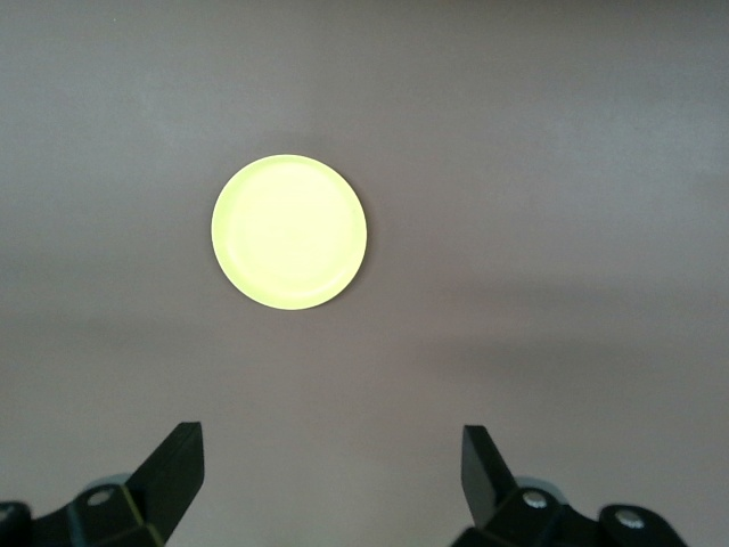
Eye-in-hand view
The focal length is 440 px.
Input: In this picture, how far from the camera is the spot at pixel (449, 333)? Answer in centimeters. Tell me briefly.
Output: From the viewpoint of this photo, the spot at pixel (449, 333) is 56.1 centimeters away.
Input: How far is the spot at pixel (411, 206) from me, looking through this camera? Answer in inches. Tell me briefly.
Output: Seen from the camera, the spot at pixel (411, 206) lies at a depth of 21.0 inches.
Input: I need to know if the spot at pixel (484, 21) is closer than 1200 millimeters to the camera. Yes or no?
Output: Yes.
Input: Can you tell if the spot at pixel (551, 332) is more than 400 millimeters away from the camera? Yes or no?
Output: Yes.
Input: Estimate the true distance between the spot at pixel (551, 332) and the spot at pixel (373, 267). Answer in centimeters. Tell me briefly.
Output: distance from the spot at pixel (551, 332) to the spot at pixel (373, 267) is roughly 24.2 centimeters
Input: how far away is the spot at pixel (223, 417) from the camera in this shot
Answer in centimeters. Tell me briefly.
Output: Along the camera's viewing axis, the spot at pixel (223, 417) is 58.6 centimeters out.
